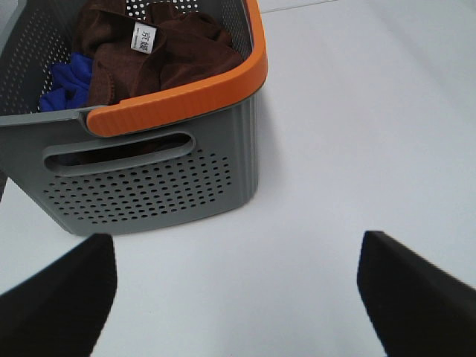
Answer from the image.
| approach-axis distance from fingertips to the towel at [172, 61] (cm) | 37.5 |
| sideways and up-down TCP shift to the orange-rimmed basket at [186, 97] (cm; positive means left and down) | [3.4, -2.3] |
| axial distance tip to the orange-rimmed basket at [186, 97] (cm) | 16.0 |
